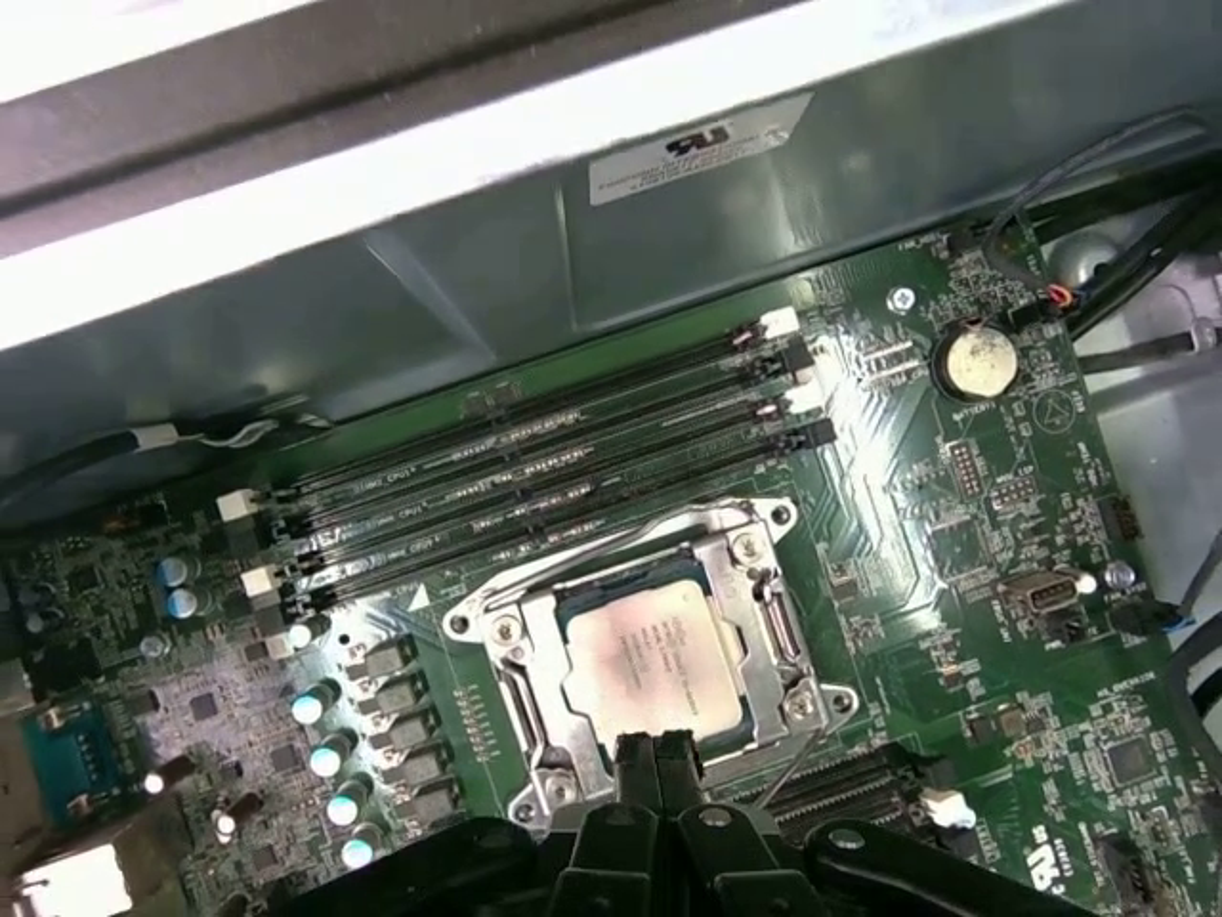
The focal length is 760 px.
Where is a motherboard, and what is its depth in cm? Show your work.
Location: (816, 505)
Endpoints: (181, 819), (1139, 555)
Span in the image = √((1139 - 181)² + (819 - 555)²) = 994 px
True span ≈ 28.3 cm
Distance from the camera = focal length × true span / span in the image = 760 × 28.3 / 994 = 21.6 cm
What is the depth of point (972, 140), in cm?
14.5
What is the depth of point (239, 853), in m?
0.211
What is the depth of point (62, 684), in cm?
19.5
